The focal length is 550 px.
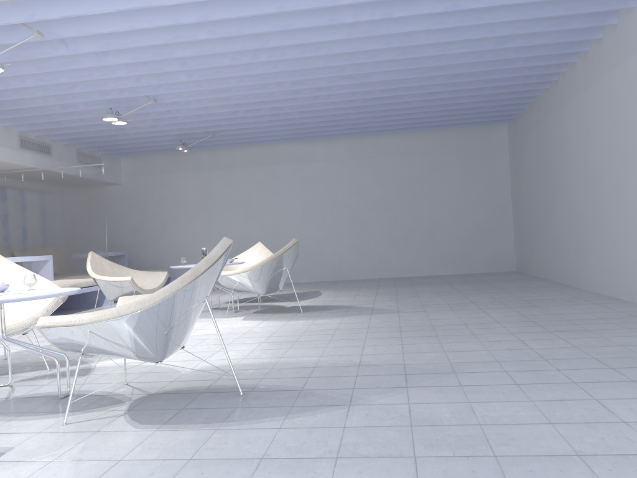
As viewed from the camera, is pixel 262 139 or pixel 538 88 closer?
pixel 538 88

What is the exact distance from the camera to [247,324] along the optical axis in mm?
4982

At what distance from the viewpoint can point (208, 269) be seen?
2473 mm

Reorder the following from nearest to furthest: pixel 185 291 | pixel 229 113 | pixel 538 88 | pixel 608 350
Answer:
pixel 185 291, pixel 608 350, pixel 538 88, pixel 229 113

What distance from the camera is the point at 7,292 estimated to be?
3059 mm

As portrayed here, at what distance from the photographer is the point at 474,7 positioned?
4.31m

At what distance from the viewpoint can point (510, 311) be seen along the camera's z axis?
479cm

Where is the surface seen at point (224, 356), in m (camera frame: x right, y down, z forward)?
(-0.61, 0.76, 3.59)

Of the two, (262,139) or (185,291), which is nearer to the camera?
(185,291)

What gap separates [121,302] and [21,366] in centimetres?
122

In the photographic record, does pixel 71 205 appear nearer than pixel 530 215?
Yes

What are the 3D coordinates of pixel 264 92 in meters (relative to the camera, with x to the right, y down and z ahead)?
(-0.62, -1.68, 6.33)

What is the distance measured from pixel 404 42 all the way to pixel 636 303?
310 cm

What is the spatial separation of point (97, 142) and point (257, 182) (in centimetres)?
275

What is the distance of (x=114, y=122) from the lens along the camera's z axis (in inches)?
255

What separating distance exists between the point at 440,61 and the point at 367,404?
14.2ft

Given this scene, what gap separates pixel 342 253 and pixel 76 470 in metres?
8.09

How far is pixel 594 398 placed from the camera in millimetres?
2255

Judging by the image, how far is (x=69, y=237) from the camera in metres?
7.73

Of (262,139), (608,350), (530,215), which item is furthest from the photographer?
(262,139)

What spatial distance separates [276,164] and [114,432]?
805 cm

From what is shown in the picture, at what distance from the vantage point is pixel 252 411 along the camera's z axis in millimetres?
2357

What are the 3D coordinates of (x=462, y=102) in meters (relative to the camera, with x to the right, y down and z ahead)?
(1.93, -1.83, 7.40)
